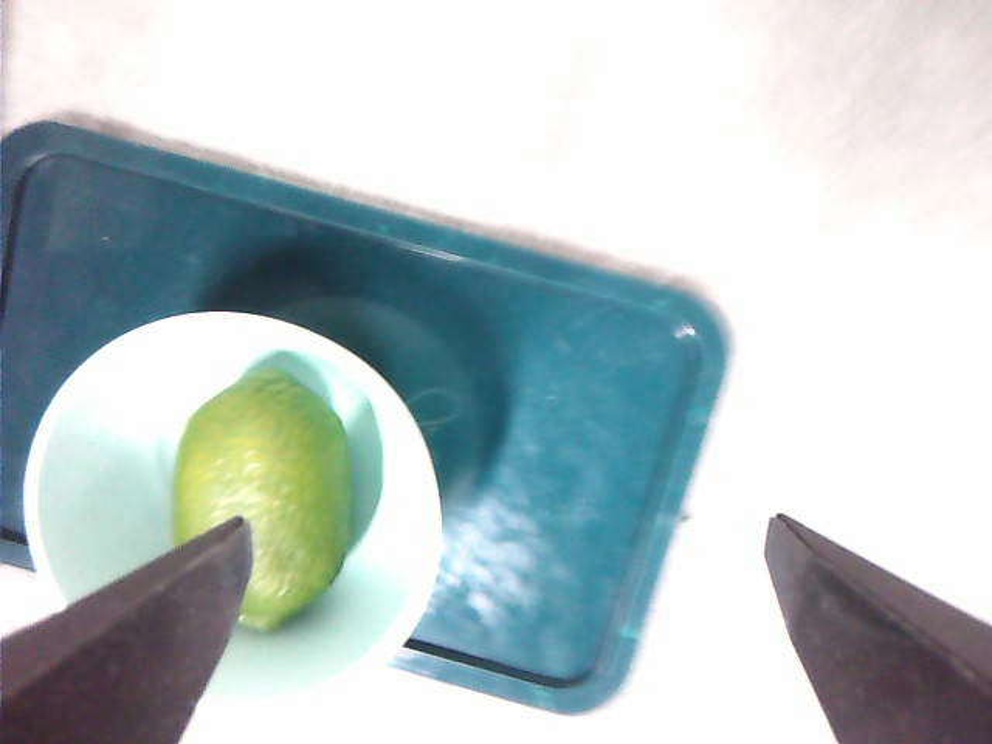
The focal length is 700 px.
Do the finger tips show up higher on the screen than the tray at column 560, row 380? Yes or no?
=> No.
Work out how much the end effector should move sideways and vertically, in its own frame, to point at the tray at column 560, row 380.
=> Go 1.8 cm right and 2.2 cm down.
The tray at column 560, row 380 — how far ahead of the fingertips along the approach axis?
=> About 12.8 cm, forward only.
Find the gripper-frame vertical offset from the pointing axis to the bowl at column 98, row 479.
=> Go 3.6 cm down.
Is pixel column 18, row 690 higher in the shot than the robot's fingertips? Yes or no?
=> No.
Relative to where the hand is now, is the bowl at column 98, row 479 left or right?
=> My answer: left.
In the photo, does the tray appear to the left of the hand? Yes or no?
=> no
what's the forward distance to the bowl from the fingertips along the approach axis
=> Roughly 8.2 cm.
